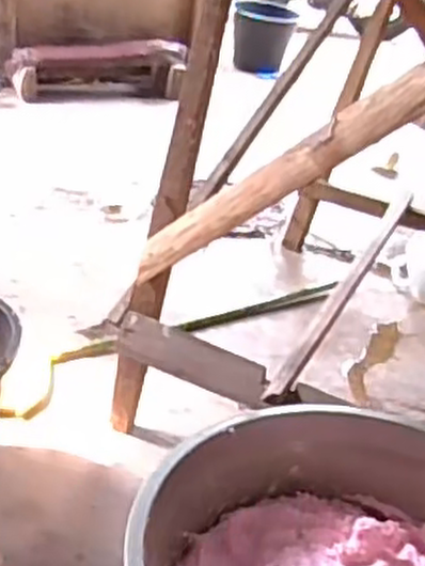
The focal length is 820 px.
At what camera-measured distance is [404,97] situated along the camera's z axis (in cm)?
87.1

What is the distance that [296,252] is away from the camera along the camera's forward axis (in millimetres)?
1971

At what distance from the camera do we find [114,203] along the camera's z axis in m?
2.11

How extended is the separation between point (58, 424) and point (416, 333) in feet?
2.56

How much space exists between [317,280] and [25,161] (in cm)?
96.3

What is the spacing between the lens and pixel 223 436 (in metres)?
0.77

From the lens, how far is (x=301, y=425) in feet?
2.67

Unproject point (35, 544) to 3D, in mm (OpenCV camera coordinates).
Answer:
(-234, 345, 1072)

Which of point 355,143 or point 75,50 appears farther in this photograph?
point 75,50

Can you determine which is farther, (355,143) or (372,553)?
(355,143)

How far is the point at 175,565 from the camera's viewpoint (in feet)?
2.47

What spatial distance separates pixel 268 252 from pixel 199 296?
0.970ft

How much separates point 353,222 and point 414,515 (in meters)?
1.23

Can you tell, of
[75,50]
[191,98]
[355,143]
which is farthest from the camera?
[75,50]

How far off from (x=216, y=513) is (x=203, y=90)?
544 millimetres

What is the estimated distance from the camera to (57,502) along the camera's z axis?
113.0cm

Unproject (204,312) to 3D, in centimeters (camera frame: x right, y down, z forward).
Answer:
(-1.6, 5.9, 163.7)

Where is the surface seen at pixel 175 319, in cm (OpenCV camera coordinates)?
(-7.2, 7.2, 160.4)

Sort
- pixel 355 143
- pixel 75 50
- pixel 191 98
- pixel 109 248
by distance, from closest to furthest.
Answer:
pixel 355 143
pixel 191 98
pixel 109 248
pixel 75 50

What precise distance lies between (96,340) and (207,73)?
63.6cm

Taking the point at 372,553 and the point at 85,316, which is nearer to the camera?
the point at 372,553

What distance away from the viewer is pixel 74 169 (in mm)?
2279

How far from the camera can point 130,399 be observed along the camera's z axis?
1.27 metres
